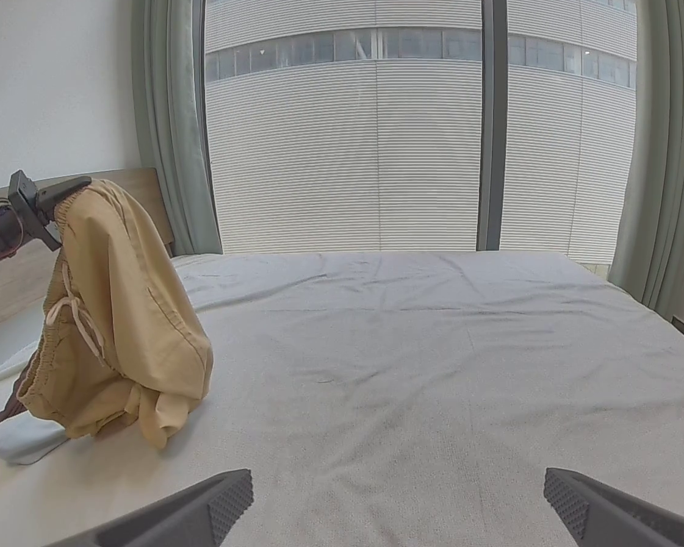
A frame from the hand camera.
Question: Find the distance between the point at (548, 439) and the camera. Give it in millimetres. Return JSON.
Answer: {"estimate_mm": 335}

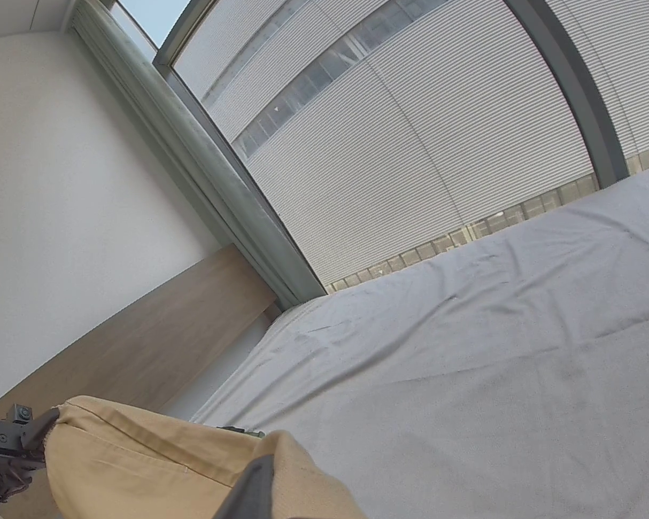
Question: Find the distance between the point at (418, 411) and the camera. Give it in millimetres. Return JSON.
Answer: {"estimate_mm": 427}

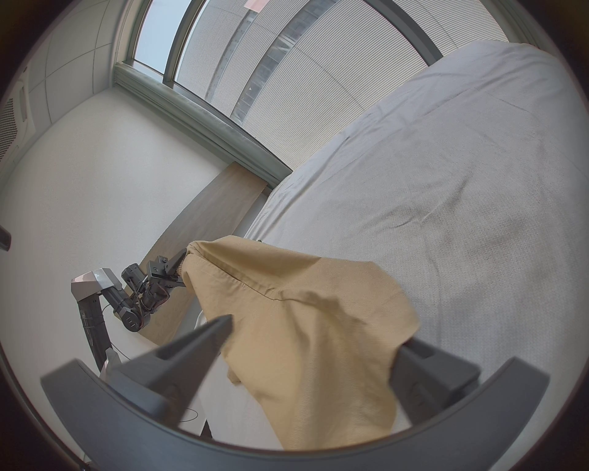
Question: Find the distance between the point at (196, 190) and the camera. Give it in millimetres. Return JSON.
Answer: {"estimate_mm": 1127}

